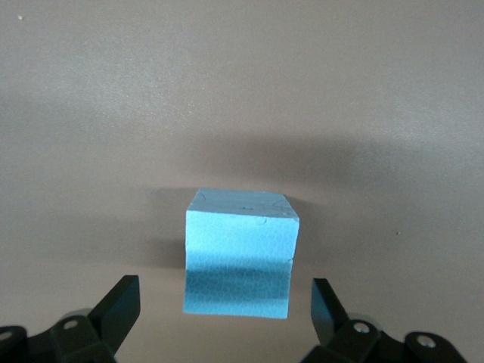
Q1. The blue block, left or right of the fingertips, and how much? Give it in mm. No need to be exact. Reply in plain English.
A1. Laterally, the blue block lies away from the gripper tips by 8 millimetres right.

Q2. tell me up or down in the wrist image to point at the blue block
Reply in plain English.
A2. Pointing the TCP at the blue block means moving it in the image up.

